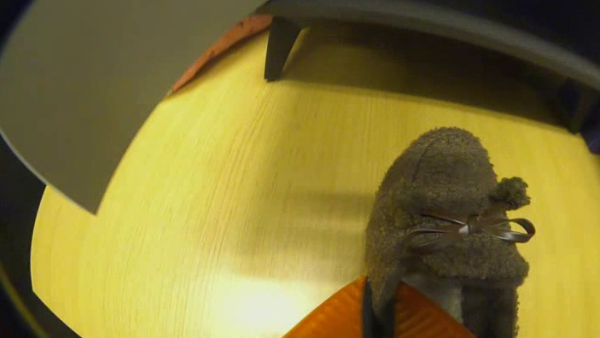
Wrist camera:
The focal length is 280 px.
Query: Depth-wise, the spot at pixel (314, 278) or the spot at pixel (165, 104): which comes first?
Result: It's the spot at pixel (314, 278).
Query: From where the camera sits, does the spot at pixel (270, 84) lie nearer than the spot at pixel (242, 165)? Answer yes or no.
Result: No.
Query: How distant is the spot at pixel (242, 165) from the spot at pixel (347, 311) in millimeters?
Result: Somewhere around 185mm.
Query: How far does the spot at pixel (165, 104) sit from the spot at pixel (270, 84) in millimeters?
Result: ~148mm
Query: How far away from the viewer does the spot at pixel (228, 307) sit in millimeters?
Result: I'd say 186mm.
